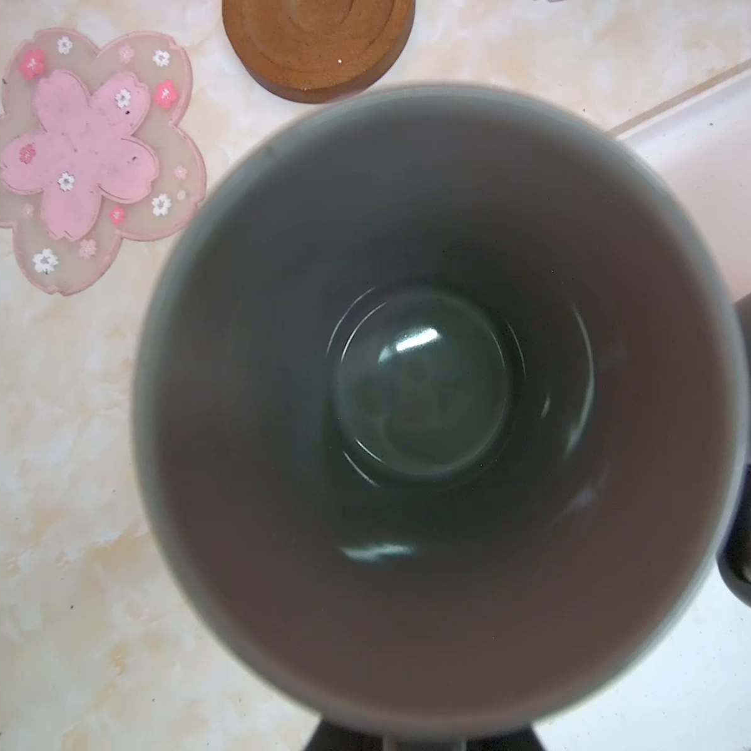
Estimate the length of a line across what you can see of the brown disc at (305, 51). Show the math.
Physical size: about 9.3 cm
Opposite edges: (235, 51), (400, 51)
Size in pixels = 400 - 235 = 165 px
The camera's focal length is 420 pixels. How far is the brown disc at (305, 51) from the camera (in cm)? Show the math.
Distance = focal length * physical size / size in pixels = 420 * 9.3 / 165 = 23.7 cm
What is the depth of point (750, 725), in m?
0.186
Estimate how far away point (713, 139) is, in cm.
21.4
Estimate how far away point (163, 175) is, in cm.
24.0
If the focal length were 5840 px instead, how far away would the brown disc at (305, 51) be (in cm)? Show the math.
Distance = focal length * physical size / size in pixels = 5840 * 9.3 / 165 = 329.2 cm
